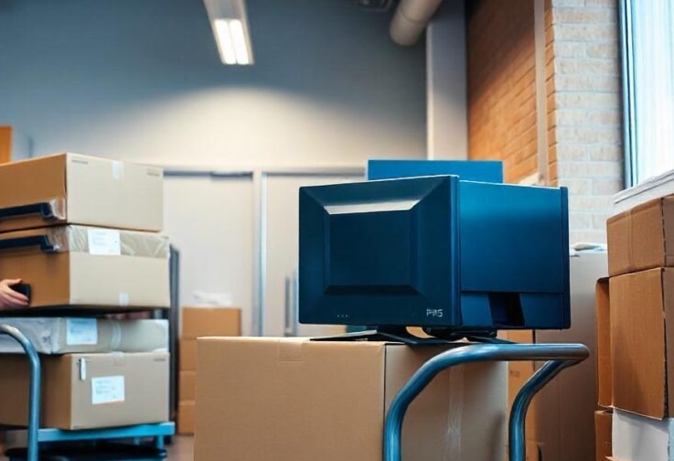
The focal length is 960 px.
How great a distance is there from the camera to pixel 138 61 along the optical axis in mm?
7205

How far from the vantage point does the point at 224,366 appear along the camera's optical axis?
6.82ft

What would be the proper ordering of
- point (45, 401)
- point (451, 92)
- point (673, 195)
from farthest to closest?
1. point (451, 92)
2. point (45, 401)
3. point (673, 195)

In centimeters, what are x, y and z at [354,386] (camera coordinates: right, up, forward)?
(3, -30, 185)

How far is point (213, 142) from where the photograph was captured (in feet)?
23.6

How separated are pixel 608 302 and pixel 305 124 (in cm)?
458

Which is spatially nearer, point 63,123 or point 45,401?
point 45,401

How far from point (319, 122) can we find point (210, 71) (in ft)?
2.98

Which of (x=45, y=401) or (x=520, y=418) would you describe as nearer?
(x=520, y=418)

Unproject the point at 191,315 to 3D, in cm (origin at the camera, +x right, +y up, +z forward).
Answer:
(-102, -59, 668)

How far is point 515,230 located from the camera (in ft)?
6.49

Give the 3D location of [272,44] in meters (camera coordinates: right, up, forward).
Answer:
(-0.49, 1.41, 7.27)

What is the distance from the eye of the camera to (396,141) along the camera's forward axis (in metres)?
7.18

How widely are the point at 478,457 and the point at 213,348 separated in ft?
2.02

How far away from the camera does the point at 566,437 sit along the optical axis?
344 centimetres

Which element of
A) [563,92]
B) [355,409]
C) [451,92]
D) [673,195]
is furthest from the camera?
[451,92]

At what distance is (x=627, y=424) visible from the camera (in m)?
2.42

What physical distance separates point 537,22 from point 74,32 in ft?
12.7

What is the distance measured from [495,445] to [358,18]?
562cm

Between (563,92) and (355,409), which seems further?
(563,92)

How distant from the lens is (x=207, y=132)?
719 cm

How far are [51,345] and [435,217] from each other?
183cm

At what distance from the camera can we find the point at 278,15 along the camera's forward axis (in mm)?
7298
